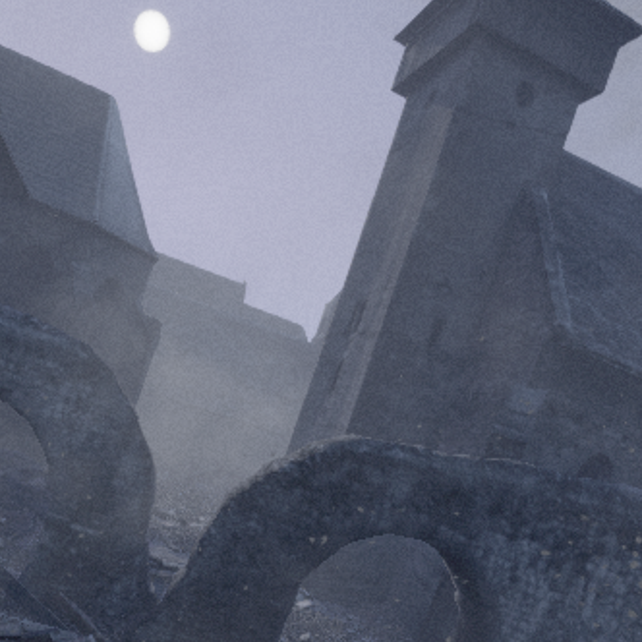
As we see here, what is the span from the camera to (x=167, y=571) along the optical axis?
12.1 m

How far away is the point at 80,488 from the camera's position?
26.6 feet

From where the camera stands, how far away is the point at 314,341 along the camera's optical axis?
43.3 metres

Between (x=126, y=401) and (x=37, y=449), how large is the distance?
9.62 m

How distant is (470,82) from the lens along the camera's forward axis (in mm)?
16341

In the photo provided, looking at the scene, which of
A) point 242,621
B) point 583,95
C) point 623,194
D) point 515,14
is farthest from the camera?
point 623,194

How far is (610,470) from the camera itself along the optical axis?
14412mm

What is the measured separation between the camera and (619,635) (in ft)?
30.3

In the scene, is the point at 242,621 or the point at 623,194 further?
the point at 623,194

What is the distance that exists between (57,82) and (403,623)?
19444mm

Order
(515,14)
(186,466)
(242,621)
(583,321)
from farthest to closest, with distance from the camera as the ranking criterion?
(186,466) > (515,14) > (583,321) > (242,621)

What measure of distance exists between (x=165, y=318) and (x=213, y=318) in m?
3.50

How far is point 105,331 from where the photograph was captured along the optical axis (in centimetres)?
1966

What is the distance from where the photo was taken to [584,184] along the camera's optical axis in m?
18.7

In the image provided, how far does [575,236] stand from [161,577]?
12.6 meters

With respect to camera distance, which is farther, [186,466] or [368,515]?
[186,466]

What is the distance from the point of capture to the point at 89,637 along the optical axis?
7.03 meters

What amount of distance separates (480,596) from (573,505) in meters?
1.85

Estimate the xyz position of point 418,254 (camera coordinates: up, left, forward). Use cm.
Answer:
(141, -216, 1561)

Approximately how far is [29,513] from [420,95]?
48.1ft

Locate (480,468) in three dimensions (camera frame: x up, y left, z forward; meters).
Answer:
(-2.11, -2.16, 8.78)

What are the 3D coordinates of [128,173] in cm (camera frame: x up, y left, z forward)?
(479, 654, 2110)

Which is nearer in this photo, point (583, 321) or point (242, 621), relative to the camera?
point (242, 621)
